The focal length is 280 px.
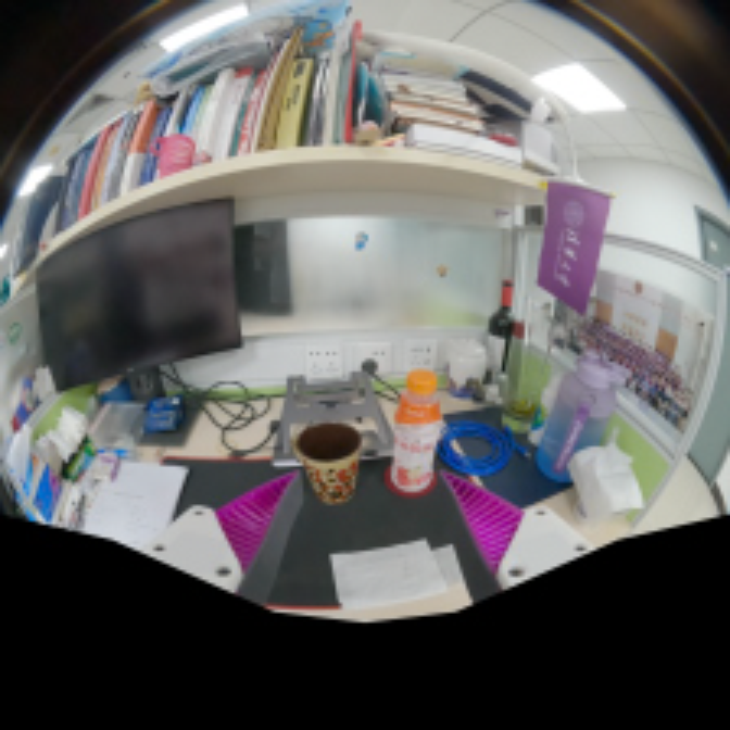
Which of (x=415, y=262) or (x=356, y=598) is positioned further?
(x=415, y=262)

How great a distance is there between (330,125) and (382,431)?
1.775ft

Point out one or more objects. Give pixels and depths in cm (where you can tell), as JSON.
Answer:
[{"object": "clear bottle", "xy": [415, 438]}, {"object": "brown patterned mug", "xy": [330, 467], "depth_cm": 34.2}, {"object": "dark monitor", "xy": [148, 294], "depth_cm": 43.3}, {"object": "purple banner", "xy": [575, 236], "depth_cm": 30.9}, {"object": "dark desk mat", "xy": [311, 549], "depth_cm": 31.7}, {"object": "folded white napkin", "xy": [399, 578], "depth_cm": 27.3}]

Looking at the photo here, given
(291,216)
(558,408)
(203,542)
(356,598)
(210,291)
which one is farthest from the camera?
(291,216)

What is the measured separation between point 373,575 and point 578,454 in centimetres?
33.8

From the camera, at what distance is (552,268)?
1.238 feet

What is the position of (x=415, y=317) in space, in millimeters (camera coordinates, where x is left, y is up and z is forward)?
(-117, 110, 675)

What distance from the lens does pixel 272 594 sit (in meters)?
0.24

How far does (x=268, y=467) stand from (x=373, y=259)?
478mm

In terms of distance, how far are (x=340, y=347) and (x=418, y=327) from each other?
198 mm

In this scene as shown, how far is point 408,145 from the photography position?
0.31 metres

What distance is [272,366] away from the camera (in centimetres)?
64.8

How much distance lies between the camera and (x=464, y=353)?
1.963 feet

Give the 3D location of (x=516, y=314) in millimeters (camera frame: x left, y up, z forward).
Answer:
(-388, 127, 659)

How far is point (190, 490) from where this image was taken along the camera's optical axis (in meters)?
0.38

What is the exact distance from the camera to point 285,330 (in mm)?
645

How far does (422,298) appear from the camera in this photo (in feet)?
2.15

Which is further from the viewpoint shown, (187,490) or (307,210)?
(307,210)
